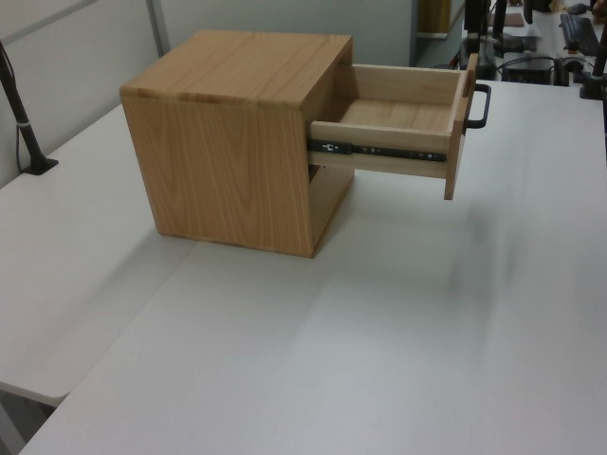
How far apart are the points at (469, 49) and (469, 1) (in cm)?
8.7
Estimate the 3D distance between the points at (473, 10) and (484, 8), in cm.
3.9
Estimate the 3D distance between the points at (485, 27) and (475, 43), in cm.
10.0
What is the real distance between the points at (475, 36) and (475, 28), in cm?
2.5
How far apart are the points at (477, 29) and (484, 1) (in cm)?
6.1
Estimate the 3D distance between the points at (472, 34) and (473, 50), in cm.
2.9
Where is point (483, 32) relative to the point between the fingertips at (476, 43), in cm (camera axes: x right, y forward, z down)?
2.1, 2.7, -2.8
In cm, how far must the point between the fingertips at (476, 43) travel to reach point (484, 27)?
4.6
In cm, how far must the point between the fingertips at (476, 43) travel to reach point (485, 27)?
4.7
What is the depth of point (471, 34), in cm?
99.6
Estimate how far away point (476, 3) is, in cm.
95.2
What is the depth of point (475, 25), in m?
0.971
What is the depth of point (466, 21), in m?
0.971
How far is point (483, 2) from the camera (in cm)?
98.4
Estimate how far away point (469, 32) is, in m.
0.994
